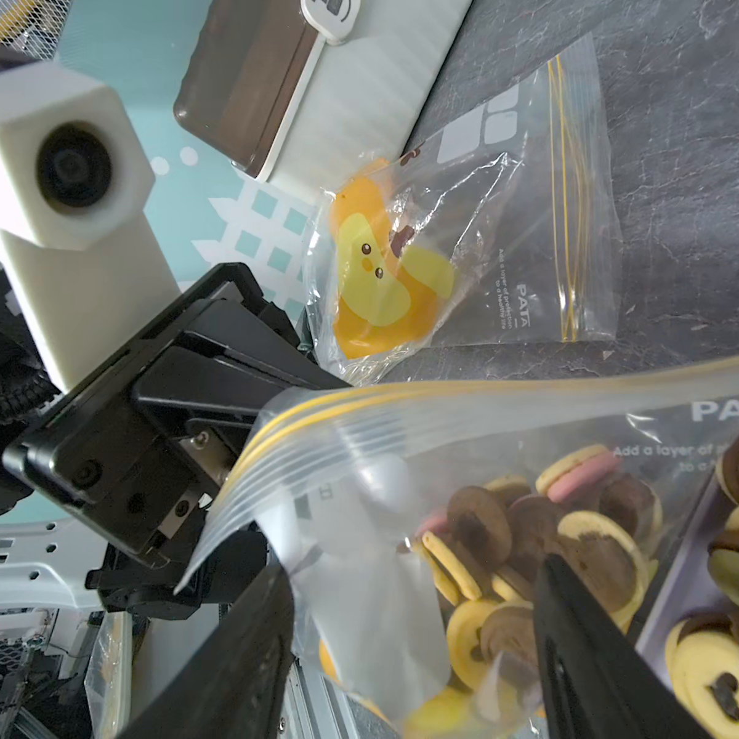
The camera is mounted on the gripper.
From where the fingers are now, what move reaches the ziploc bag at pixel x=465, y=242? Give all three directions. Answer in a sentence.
The fingertips will meet the ziploc bag at pixel x=465, y=242 after a gripper-frame move of 0.035 metres to the right, 0.030 metres up and 0.209 metres forward.
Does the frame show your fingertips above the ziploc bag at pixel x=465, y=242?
No.
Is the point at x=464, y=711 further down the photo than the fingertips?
Yes.
